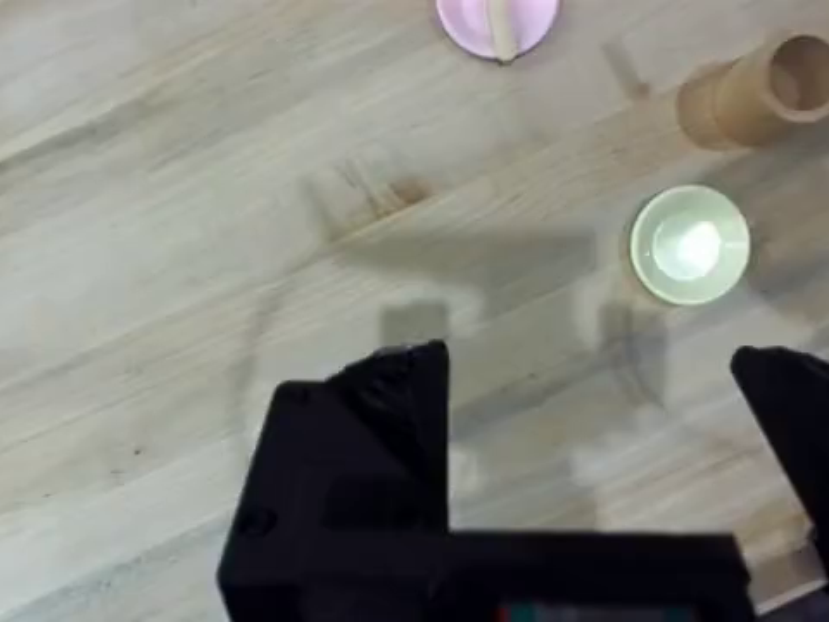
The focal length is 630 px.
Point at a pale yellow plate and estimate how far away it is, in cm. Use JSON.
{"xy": [688, 235], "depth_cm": 42.3}
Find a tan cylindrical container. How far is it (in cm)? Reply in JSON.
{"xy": [779, 88], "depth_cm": 40.4}
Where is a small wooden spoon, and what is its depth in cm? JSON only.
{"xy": [503, 35], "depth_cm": 40.7}
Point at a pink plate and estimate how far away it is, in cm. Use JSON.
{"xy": [537, 26], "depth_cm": 40.9}
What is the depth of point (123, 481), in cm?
42.3
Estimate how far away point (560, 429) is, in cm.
43.1
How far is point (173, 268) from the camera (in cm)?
41.9
